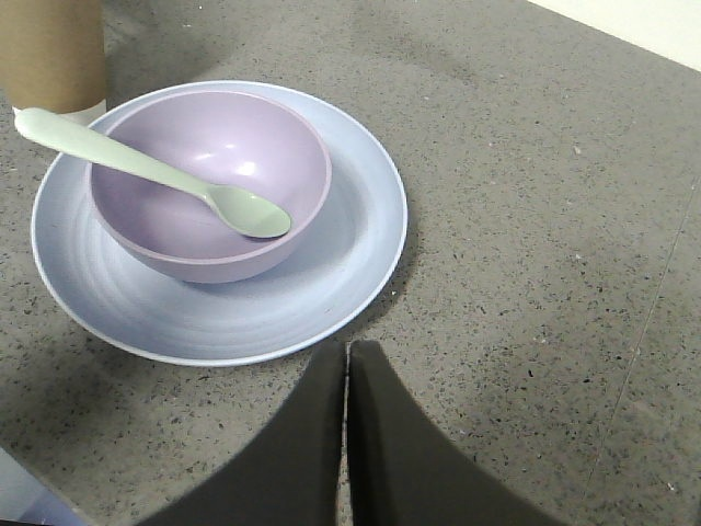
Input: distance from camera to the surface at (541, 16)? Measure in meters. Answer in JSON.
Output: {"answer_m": 0.569}
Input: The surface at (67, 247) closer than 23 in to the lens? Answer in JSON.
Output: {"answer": true}
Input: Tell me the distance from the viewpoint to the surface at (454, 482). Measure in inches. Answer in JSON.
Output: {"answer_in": 2.6}
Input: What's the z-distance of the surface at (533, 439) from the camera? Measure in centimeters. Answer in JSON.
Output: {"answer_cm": 30.0}
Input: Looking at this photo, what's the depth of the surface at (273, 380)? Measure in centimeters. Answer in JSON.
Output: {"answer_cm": 30.0}
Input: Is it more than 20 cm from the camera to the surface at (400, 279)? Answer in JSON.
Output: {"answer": true}
